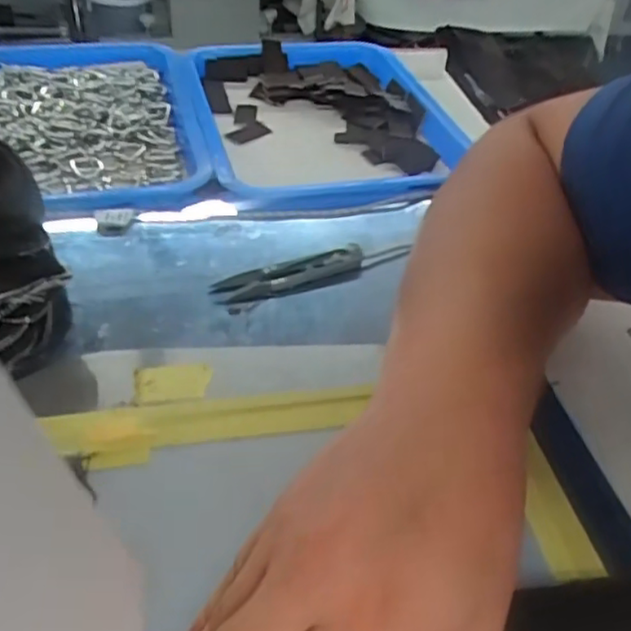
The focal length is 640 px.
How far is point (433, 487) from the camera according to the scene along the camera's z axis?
0.217 meters

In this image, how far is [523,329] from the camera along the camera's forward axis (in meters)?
0.288

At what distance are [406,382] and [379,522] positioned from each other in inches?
2.63

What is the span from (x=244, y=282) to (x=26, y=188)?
0.448 ft

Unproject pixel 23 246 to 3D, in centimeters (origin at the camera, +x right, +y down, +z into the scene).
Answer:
(-15.1, -3.5, 33.1)

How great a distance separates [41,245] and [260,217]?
167mm

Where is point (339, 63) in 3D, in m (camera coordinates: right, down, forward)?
(0.025, -0.266, 0.684)

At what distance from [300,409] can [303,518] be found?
0.412 ft

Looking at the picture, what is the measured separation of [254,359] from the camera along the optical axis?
0.364 meters

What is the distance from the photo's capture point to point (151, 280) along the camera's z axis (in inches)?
16.13

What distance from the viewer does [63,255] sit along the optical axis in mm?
413

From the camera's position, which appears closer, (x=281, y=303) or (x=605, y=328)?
(x=281, y=303)

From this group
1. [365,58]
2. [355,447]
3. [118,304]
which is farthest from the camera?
[365,58]

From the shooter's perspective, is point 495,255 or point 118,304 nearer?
point 495,255

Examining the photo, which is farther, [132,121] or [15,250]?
[132,121]

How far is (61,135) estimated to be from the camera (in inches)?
21.32

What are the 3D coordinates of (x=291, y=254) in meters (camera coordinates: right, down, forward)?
(-0.016, -0.041, 0.431)

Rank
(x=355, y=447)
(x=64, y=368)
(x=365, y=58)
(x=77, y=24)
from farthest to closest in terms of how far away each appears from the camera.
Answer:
(x=77, y=24), (x=365, y=58), (x=64, y=368), (x=355, y=447)

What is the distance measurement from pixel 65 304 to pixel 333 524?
25.4 cm

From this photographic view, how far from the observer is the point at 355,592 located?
19.7 cm

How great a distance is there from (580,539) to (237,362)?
0.195 m

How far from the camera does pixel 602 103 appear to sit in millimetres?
342

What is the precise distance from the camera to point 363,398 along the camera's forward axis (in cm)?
34.7
